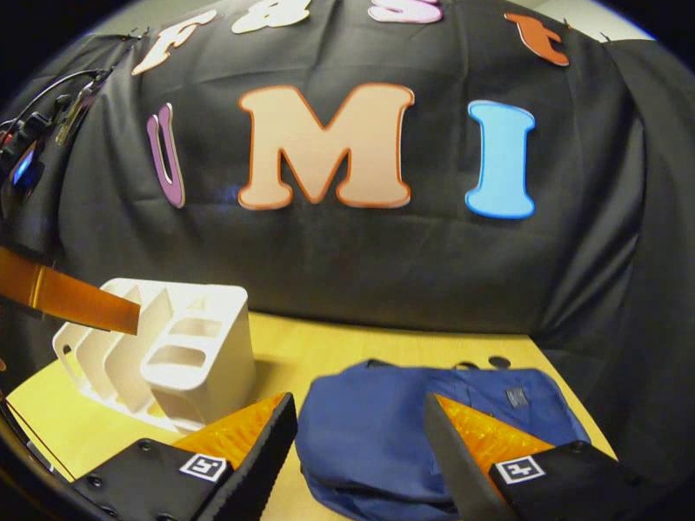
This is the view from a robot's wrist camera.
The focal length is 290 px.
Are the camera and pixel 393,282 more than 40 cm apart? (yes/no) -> Yes.
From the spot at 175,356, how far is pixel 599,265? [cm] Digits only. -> 93.6
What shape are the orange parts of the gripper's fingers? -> They look roughly triangular, like wedges.
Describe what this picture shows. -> A two-fingered gripper is over a yellow table holding a blue bag and a white organizer with compartments, in front of a black cloth with colorful letters spelling "Fast UMI".
